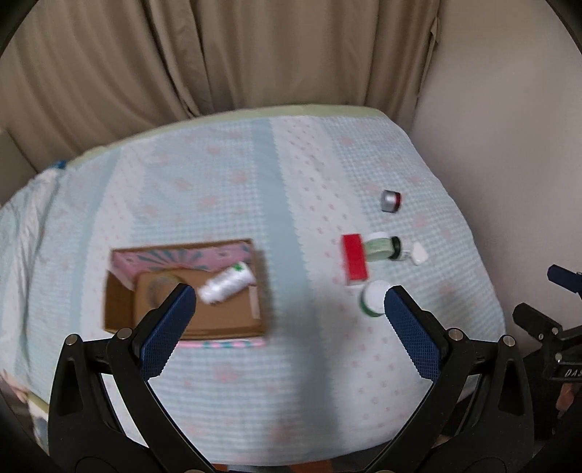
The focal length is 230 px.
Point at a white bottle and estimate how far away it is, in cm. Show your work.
Position in the image: (227, 283)
Opposite edges: (219, 273), (231, 296)
Size in the image = sqrt((231 - 219)**2 + (296 - 273)**2) = 26 px
True size ~ 4.7 cm
Depth = focal length * true size / size in the image = 230 * 4.7 / 26 = 41.6 cm
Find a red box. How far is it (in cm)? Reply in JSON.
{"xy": [354, 259], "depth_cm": 42.0}
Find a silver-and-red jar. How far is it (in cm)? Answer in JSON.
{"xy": [391, 201], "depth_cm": 49.1}
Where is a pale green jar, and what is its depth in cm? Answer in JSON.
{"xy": [378, 247], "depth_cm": 41.8}
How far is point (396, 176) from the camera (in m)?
0.593
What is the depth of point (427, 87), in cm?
67.8
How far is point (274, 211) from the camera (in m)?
0.518
